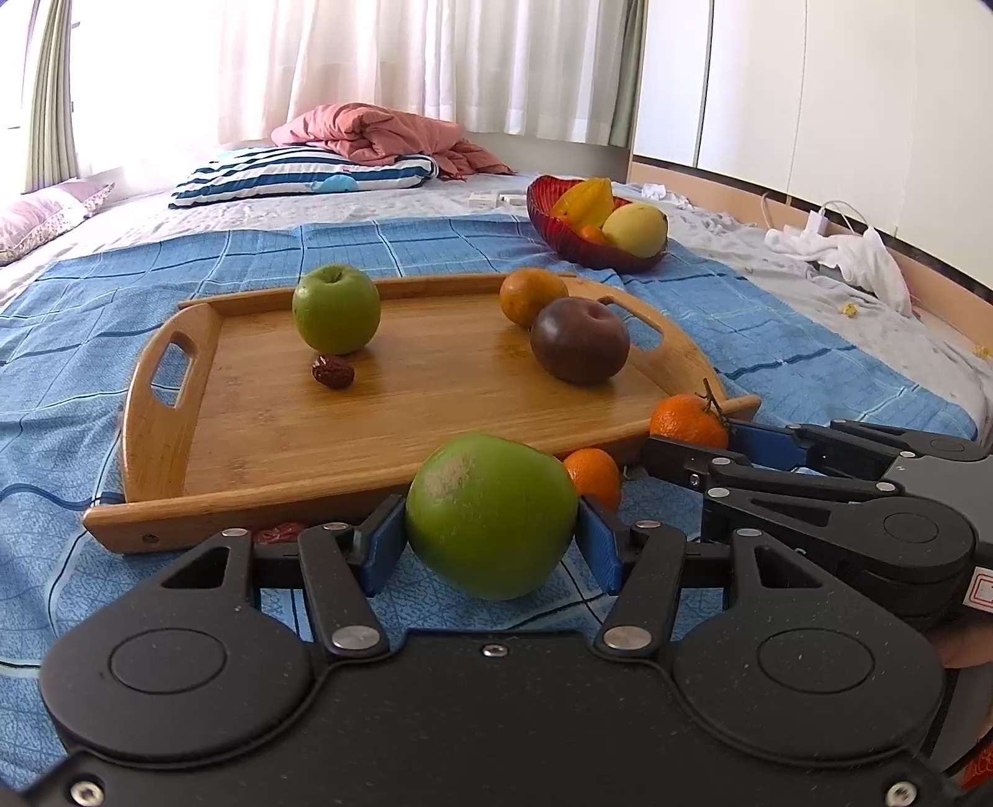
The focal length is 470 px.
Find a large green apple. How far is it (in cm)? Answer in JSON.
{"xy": [491, 516], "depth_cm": 12.5}
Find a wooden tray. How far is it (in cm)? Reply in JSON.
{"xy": [261, 460], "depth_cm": 21.1}
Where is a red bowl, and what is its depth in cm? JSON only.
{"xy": [590, 252], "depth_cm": 57.3}
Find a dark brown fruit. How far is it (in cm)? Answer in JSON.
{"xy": [578, 348], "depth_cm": 28.6}
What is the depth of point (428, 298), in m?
0.405
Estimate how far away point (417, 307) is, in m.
0.388
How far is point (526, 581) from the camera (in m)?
0.131
